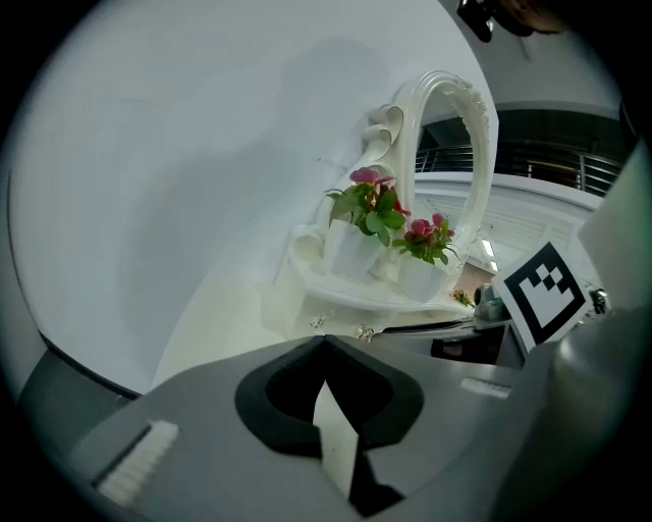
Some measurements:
Q1. How far away does point (227, 302) sit from the point where this was shot? No need to be exact.
A1. Its depth is about 195 mm.

Q2. how far away is the knobs seen at (318, 322) from the camera in this shot
No need to be exact.
A2. Looks like 167 mm.

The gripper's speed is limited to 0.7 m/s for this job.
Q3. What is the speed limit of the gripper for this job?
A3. The gripper's speed is limited to 0.7 m/s.

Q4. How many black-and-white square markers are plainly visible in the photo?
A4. One

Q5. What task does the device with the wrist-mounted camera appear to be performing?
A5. It appears to be approaching or handling something at a white dressing table with a mirror.

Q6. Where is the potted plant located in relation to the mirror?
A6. In front of the mirror

Q7. What's the distance from my viewpoint to point (289, 147)? No need to be exact.
A7. It's roughly 214 mm from the lens.

Q8. How far does point (208, 221) lie from the point of view of this shot? No need to be exact.
A8. Depth: 205 mm.

